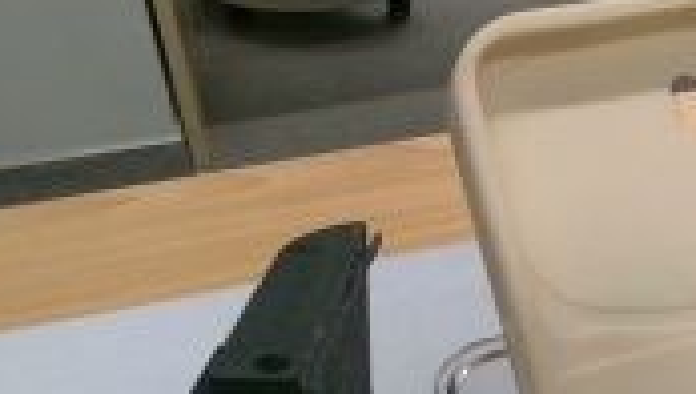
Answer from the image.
The nearer to the camera, of pixel (x=416, y=46) and pixel (x=689, y=14), is pixel (x=689, y=14).
Depth-wise, of pixel (x=255, y=94) and pixel (x=529, y=199), the nearer is pixel (x=529, y=199).
The depth gap between pixel (x=239, y=283) and the farther pixel (x=14, y=86) is 100.3 cm.
